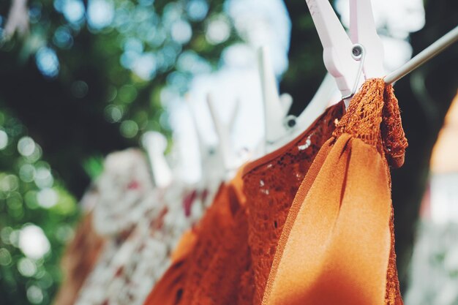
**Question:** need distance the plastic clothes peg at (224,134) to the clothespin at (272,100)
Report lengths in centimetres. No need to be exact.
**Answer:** 12 centimeters

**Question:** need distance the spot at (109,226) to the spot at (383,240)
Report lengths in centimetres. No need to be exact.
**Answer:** 41 centimeters

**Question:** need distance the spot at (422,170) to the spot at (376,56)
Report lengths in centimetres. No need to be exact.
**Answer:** 31 centimeters

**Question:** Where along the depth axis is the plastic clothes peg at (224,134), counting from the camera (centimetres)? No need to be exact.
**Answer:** 54 centimeters

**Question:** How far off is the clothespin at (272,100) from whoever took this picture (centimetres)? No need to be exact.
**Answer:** 43 centimeters

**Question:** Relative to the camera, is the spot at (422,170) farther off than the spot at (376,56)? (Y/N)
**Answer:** Y

